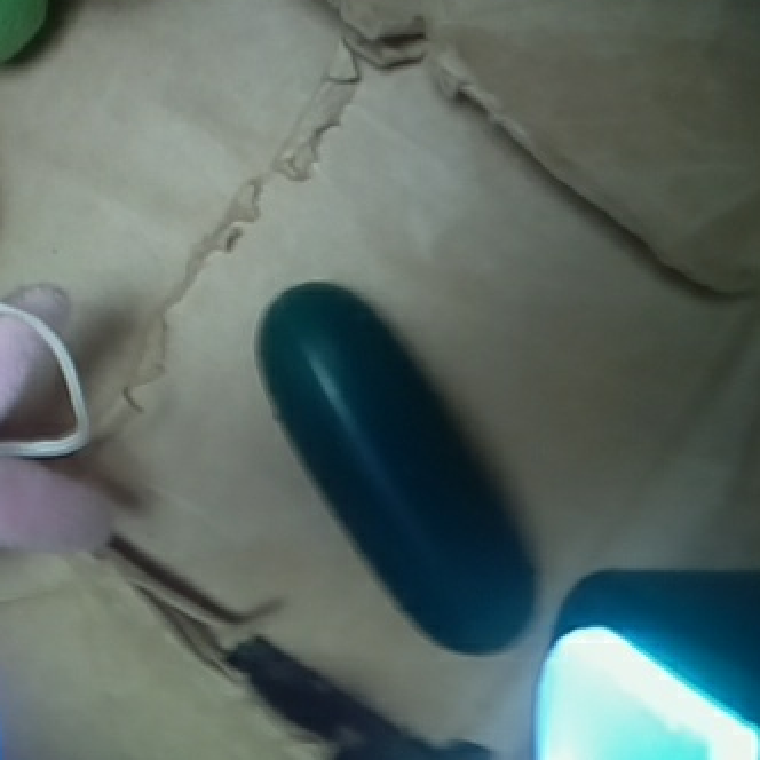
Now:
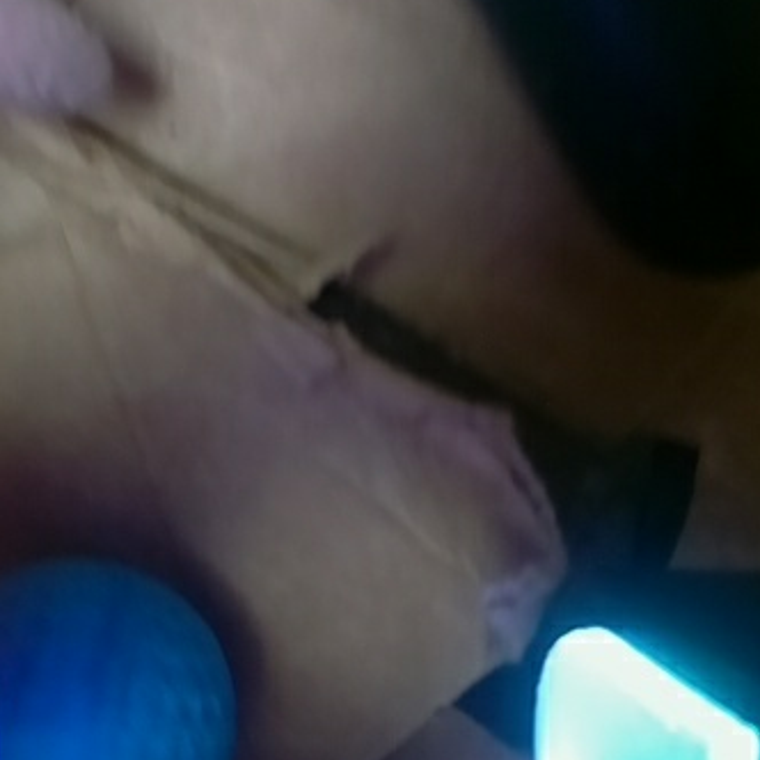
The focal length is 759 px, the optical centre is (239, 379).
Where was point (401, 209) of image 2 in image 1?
[289, 590]
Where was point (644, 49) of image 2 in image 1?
[406, 537]
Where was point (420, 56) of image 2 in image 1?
[299, 502]
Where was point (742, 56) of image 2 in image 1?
[464, 541]
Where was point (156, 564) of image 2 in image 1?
out of view
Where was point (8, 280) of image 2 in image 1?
[41, 615]
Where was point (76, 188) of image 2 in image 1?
[89, 569]
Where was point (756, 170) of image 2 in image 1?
[479, 602]
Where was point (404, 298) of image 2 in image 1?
[291, 645]
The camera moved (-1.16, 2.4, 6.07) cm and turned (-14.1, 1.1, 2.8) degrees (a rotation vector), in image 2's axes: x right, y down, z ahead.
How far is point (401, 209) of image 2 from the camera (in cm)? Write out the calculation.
Same point in image 1: (289, 590)
Lens distortion: small
With the camera's turn undone = (289, 590) rotated by (14.1, -1.1, -2.8) degrees = (278, 396)
Parallax in y = 396 - 209 = 187 px
Pixels from centre = 396 - 379 = 17 px
Depth = (focal length * move down - pixels from centre * move ahead) / parallax = (759 * 2.4 - 17 * 6.07) / 187 = (1821.6 - 103.19) / 187 = 1718.41 / 187 = 9.2 cm
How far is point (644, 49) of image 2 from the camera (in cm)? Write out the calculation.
Same point in image 1: (406, 537)
Lens distortion: too large to triangulate
Estimated depth ~ 6.7 cm
